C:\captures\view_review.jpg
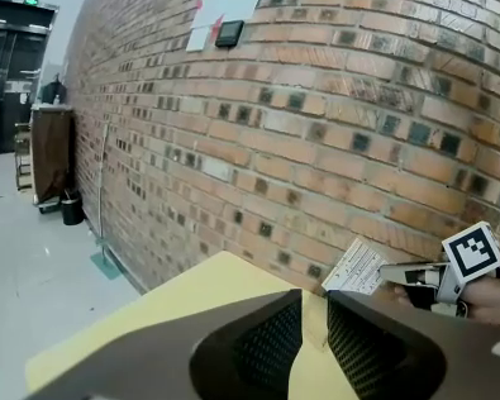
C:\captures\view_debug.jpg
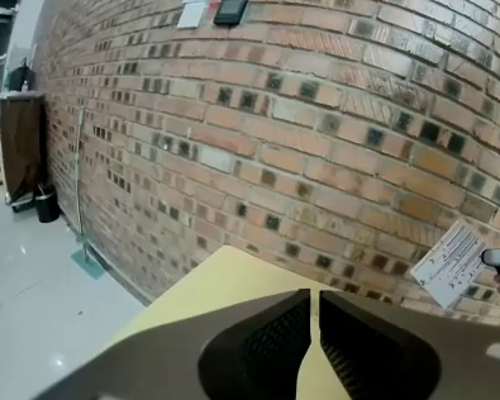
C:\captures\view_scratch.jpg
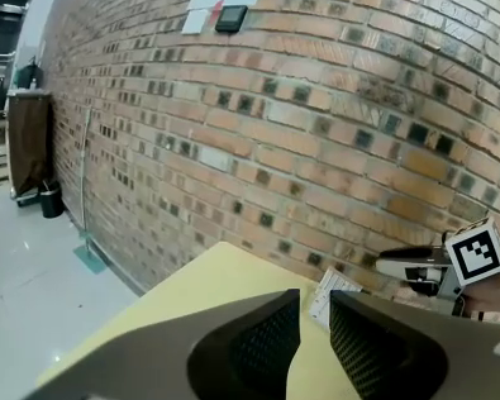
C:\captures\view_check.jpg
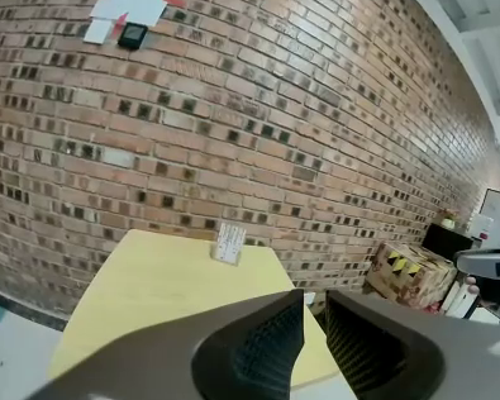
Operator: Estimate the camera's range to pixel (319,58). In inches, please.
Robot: 26.3
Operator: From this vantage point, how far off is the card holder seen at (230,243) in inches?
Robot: 27.8
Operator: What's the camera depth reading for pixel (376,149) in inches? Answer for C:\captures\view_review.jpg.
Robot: 13.8
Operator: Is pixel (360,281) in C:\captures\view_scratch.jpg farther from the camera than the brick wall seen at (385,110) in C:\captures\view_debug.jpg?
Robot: yes
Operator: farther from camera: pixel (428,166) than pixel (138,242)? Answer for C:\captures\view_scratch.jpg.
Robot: no
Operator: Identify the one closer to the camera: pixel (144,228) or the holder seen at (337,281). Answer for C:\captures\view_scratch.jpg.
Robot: holder seen at (337,281)
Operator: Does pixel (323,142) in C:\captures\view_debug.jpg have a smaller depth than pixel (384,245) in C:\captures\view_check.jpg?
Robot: yes
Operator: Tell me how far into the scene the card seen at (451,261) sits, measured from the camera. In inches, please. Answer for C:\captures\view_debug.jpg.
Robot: 7.4
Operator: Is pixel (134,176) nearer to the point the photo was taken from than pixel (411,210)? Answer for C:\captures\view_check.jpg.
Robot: yes
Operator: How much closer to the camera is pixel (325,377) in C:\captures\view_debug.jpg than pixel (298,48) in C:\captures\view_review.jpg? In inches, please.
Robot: 5.4
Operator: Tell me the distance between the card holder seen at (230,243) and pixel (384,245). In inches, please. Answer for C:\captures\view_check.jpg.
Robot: 40.2
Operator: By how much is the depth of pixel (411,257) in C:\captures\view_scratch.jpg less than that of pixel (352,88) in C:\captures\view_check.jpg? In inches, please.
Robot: 20.1
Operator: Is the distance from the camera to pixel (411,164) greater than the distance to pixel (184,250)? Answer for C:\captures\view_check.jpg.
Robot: yes
